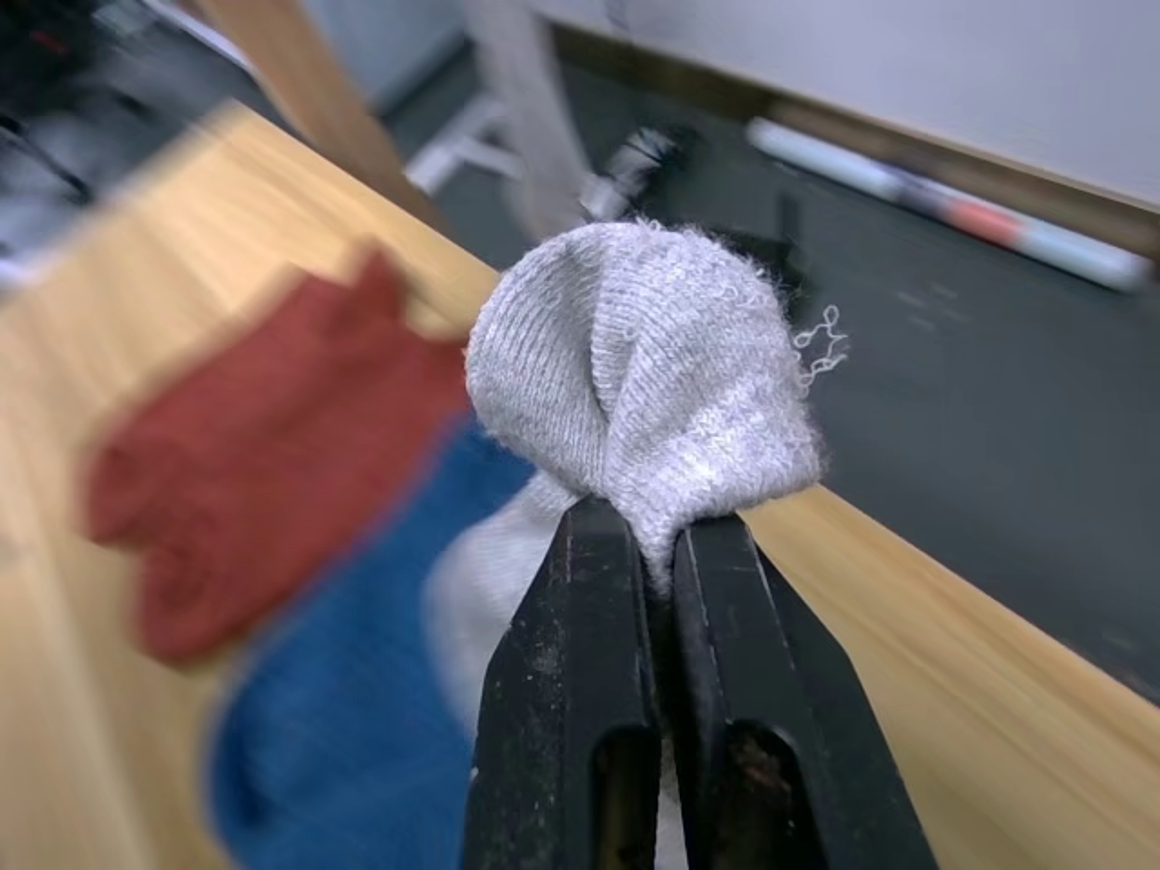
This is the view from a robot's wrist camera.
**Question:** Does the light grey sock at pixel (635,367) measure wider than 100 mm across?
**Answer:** No

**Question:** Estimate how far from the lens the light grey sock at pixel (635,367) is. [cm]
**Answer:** 8.9 cm

